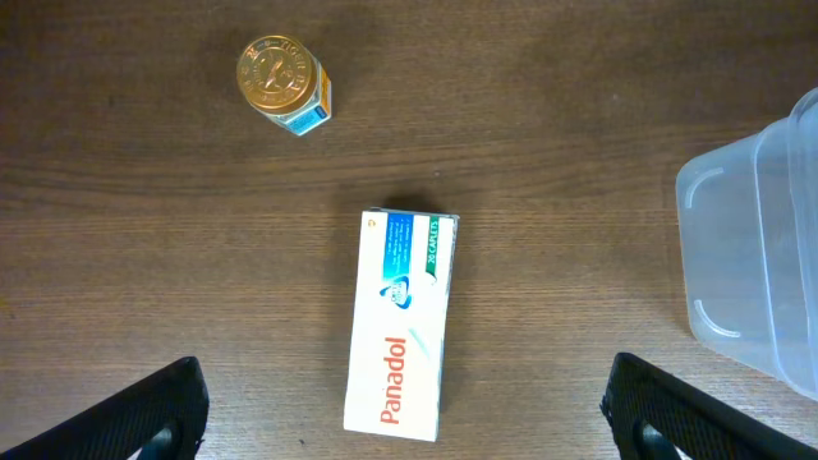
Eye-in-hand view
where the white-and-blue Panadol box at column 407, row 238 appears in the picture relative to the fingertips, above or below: Above.
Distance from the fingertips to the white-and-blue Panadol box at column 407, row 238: 131 mm.
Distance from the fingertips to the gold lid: 174 mm.
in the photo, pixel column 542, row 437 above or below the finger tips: Below.
